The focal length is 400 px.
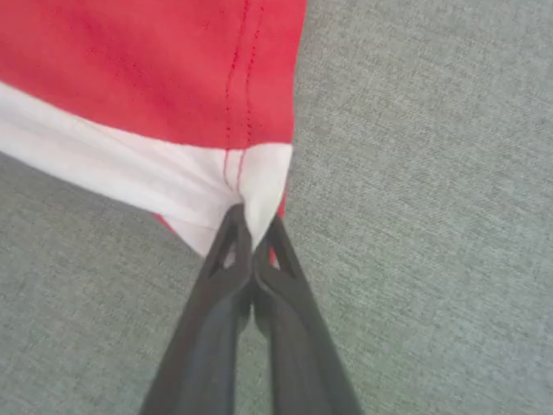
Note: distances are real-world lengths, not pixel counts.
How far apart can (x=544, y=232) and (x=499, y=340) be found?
4.0cm

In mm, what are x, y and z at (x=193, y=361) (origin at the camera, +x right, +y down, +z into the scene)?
(-13, 24, 63)

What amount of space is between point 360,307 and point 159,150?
0.270ft

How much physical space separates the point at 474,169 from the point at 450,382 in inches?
2.77

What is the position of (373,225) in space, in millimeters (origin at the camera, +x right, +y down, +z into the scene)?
(32, 6, 139)

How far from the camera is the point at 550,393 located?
0.440 feet

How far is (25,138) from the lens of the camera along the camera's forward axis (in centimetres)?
12.8

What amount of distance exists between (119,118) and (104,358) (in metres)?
0.079

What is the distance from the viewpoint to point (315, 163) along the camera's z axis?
14.0 cm

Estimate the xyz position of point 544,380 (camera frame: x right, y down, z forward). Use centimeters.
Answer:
(8.3, 5.4, 13.5)

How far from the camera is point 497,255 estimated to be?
0.141 meters

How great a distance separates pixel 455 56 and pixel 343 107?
0.155ft

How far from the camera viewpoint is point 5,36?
0.128m

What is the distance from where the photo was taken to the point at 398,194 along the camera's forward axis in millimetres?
141

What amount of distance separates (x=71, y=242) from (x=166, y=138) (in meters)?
0.049

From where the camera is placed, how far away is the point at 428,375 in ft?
0.436

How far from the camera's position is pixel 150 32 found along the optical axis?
132mm

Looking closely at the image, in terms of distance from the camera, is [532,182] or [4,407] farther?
[532,182]

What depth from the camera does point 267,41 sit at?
13.9 centimetres
